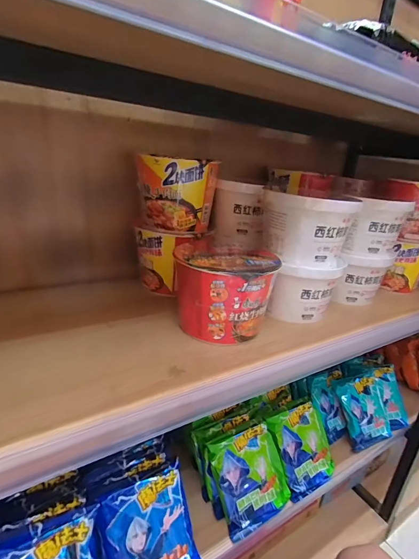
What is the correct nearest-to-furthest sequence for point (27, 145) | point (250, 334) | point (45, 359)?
point (45, 359), point (250, 334), point (27, 145)

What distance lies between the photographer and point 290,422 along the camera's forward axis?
0.622m

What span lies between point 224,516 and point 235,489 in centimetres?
4.8

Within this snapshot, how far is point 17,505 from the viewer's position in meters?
0.427

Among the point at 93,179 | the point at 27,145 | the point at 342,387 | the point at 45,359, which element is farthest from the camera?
the point at 342,387

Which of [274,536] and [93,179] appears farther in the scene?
[274,536]

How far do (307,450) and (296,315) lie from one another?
29.7cm

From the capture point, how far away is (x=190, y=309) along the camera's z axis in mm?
431

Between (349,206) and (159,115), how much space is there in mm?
353

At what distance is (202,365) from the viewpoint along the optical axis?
39.1 centimetres

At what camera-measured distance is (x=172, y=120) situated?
1.922 ft

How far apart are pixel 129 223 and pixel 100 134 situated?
14.6cm

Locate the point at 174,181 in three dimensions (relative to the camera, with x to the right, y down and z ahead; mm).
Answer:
(-51, -145, 497)

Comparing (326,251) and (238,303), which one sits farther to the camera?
(326,251)

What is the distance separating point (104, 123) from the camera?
534 millimetres

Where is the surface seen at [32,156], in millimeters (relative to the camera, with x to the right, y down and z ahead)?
(-260, -181, 506)

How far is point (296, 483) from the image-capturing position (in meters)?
0.575

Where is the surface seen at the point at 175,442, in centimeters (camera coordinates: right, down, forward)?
(-6.9, 33.0, 66.4)

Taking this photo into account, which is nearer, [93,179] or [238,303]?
[238,303]

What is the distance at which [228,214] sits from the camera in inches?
23.12

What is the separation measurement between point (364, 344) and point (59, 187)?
54.0 centimetres

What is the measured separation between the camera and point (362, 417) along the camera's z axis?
69.9cm

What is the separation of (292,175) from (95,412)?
0.526 m
